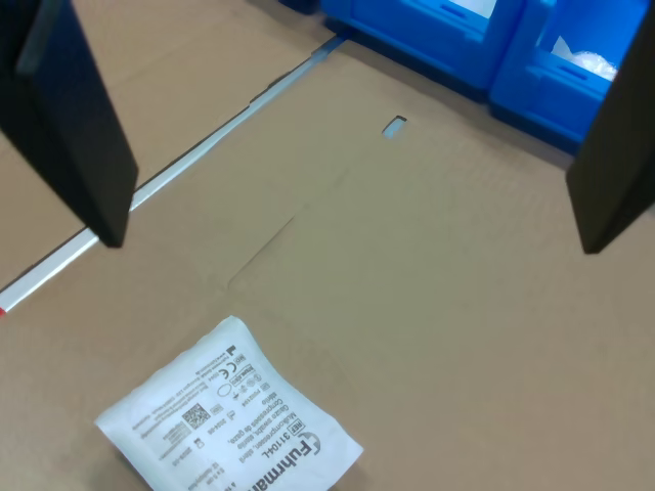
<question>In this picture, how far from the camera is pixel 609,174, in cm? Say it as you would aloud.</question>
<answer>ten centimetres</answer>
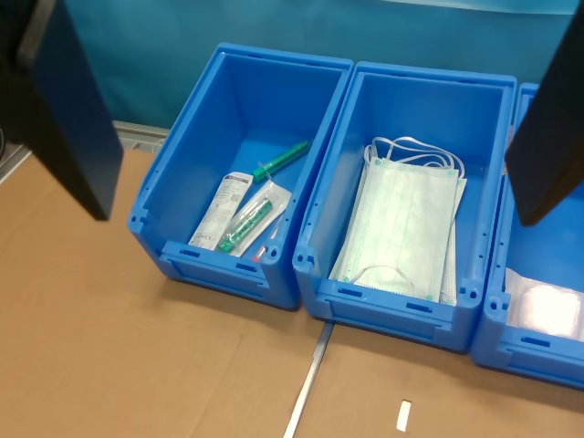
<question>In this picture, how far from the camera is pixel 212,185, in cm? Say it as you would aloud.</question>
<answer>sixty-four centimetres</answer>
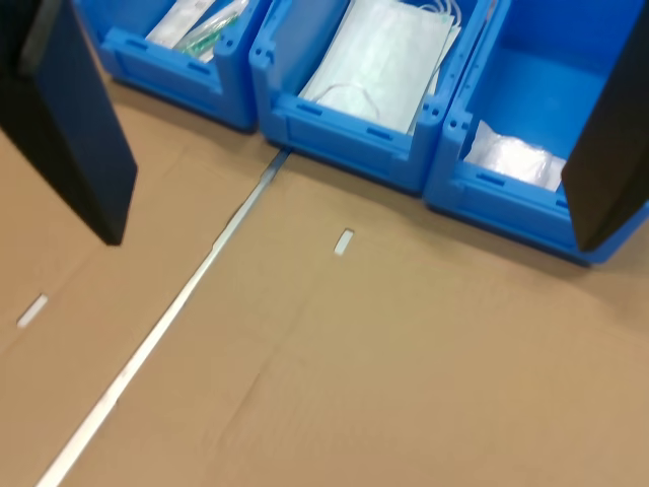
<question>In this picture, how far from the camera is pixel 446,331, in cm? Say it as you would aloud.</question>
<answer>forty-six centimetres</answer>
